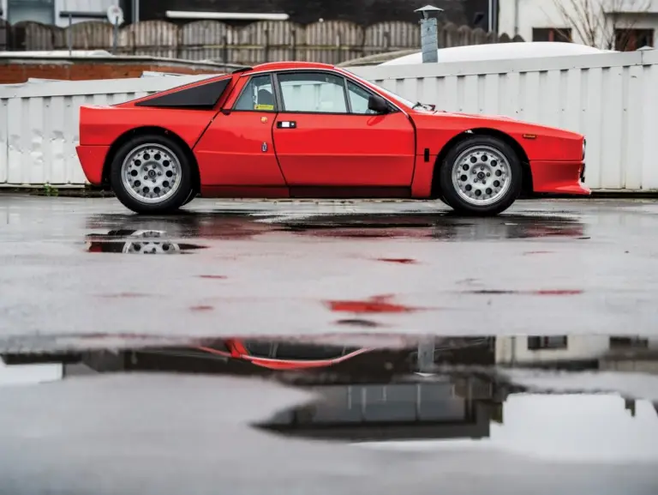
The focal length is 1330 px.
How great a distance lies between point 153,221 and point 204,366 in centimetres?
659

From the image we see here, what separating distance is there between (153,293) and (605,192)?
10.3 m

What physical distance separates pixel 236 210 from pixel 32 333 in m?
7.96

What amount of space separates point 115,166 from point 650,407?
8.11 metres

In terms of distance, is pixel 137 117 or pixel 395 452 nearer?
pixel 395 452

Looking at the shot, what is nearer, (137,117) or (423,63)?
(137,117)

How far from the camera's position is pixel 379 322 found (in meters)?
5.43

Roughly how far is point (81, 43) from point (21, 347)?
25938 millimetres

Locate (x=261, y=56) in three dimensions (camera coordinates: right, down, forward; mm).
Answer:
(-1512, -4296, 29906)

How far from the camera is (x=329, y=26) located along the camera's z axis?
29922 millimetres

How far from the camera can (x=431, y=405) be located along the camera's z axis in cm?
392

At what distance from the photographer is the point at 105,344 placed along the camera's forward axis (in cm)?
489

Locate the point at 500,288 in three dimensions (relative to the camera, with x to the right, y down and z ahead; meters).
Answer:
(0.84, 0.20, 6.54)

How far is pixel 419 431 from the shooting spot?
11.9 ft

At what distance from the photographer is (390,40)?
30266 millimetres

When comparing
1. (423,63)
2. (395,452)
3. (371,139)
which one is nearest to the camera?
(395,452)

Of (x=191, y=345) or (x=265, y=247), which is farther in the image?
(x=265, y=247)

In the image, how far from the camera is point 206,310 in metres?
5.75

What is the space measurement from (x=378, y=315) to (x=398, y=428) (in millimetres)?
2001

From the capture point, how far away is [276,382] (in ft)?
13.9

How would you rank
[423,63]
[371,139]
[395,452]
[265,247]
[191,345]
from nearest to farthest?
[395,452] < [191,345] < [265,247] < [371,139] < [423,63]

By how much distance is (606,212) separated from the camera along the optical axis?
41.7ft

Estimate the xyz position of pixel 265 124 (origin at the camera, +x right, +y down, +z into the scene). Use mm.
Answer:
(-545, -1046, 11359)
